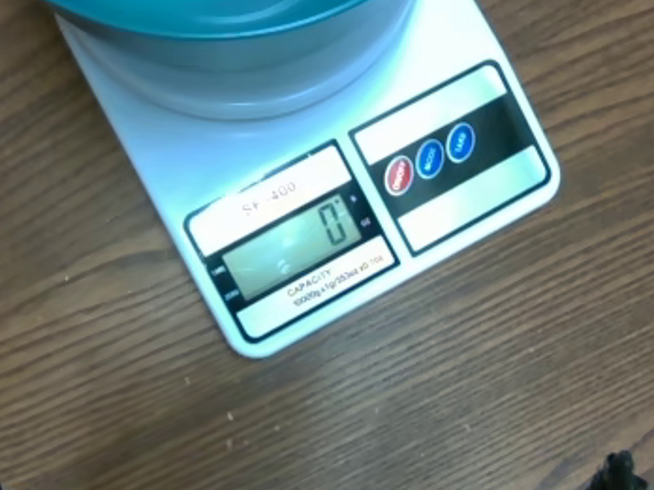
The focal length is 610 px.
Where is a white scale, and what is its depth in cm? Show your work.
Pixel: (320, 198)
Endpoints: (151, 195), (484, 18)
Apparent size = √((484 − 151)² + (195 − 18)²) = 377 px
Real size ≈ 15.0 cm
Depth = focal length × real size ÷ apparent size = 610 × 15.0 ÷ 377 = 24.3 cm
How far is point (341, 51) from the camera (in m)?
0.219
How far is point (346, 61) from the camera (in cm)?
22.3
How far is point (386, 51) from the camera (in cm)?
23.7
